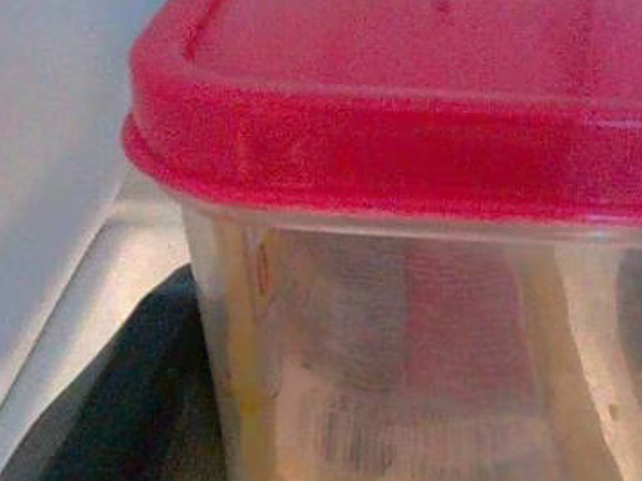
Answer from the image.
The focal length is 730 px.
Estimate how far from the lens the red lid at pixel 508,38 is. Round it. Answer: around 8 cm
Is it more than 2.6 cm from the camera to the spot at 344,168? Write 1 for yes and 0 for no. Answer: 1
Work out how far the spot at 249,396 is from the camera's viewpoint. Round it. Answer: around 7 cm
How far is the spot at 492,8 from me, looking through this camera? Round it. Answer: around 9 cm
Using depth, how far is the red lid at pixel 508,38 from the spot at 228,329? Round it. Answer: around 5 cm
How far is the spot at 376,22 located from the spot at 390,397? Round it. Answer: around 4 cm
